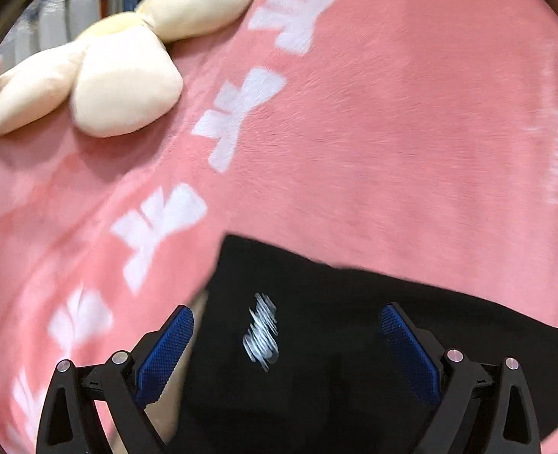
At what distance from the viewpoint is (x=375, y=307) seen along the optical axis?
0.526ft

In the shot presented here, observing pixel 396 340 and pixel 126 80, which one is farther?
pixel 126 80

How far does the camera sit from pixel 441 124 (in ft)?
0.527

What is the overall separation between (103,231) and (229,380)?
0.207m

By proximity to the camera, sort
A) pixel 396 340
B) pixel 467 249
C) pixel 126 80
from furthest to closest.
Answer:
pixel 126 80 → pixel 467 249 → pixel 396 340

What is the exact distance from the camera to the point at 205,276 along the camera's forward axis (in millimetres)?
191

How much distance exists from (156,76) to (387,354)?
356 mm

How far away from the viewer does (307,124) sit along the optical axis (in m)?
0.195

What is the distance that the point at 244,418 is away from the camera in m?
0.125

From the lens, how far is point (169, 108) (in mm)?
228

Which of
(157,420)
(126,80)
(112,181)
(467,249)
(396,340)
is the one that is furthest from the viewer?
(112,181)

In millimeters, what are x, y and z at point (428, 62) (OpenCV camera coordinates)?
(141, -163, 150)

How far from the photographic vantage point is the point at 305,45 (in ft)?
0.610

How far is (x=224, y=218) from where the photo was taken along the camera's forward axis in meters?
0.210

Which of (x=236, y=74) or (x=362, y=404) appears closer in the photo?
(x=362, y=404)

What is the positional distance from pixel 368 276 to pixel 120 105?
29.5 centimetres

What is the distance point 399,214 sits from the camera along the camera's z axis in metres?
0.175

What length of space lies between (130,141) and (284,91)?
19.2 centimetres

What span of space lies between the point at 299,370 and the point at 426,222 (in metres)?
0.155

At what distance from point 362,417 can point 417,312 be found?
3.65 inches

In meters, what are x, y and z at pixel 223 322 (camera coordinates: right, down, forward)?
(-0.044, 0.073, 0.168)

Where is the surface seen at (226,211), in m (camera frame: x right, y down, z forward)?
(-0.048, -0.014, 0.211)

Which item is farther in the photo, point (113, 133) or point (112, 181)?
point (112, 181)
